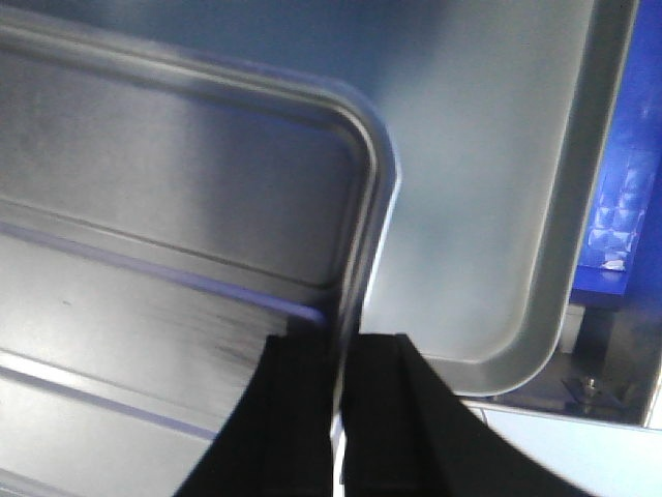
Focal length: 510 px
**Question:** is the spot at (476, 373) closer than 19 cm to the camera
Return a boolean.
**Answer:** false

**Question:** how far away is the spot at (238, 373) from the spot at (91, 139)
Give it in centimeters.
**Answer:** 6.8

**Question:** Depth to the spot at (91, 139), please. Give it in centimeters.
**Answer:** 12.6

**Question:** Checking: how far is the spot at (373, 97) from the spot at (365, 28)? Give it in centimeters.
**Answer:** 3.0

**Question:** Given 50 cm, is the spot at (365, 28) nearer the camera than that? Return a boolean.
**Answer:** true

